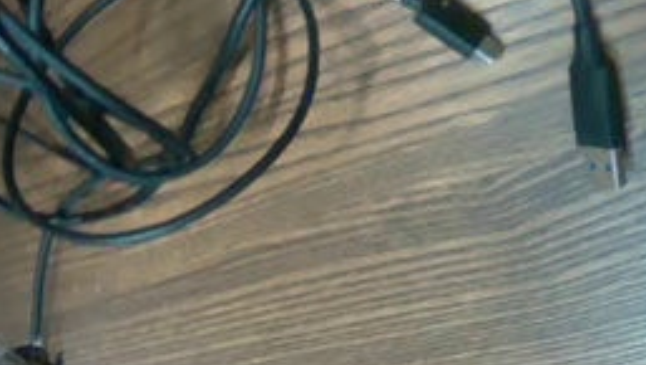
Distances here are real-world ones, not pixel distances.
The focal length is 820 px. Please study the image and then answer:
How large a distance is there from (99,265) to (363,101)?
15.5 centimetres

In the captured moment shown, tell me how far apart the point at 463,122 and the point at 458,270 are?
0.181ft

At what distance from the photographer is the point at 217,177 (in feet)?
1.045

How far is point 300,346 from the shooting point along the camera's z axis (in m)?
0.333

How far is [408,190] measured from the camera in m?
0.281

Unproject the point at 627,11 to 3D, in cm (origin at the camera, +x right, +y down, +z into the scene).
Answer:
(8.8, -4.9, 22.4)

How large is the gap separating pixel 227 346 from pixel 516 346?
125 mm

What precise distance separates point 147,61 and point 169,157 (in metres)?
0.038

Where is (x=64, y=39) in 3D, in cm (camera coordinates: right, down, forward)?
(-9.8, -5.5, 32.1)

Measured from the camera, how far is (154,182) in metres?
0.305

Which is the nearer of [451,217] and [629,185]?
[629,185]

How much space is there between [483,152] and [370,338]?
0.302ft

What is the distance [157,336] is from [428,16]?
19.8 centimetres

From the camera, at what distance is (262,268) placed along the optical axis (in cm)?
32.6

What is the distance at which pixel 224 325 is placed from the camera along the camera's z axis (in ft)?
1.140

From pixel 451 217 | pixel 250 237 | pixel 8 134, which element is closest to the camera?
pixel 451 217

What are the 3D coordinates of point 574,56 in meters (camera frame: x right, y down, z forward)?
(0.074, -0.037, 0.232)

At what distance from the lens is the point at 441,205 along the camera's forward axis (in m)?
0.278

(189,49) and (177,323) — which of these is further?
(177,323)

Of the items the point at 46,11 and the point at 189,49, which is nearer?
the point at 189,49

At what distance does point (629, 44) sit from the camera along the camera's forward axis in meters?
0.227

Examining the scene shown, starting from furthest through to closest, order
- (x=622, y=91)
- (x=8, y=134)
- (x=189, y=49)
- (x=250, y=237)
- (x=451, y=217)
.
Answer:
1. (x=8, y=134)
2. (x=250, y=237)
3. (x=189, y=49)
4. (x=451, y=217)
5. (x=622, y=91)

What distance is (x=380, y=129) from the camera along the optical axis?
27.7 cm
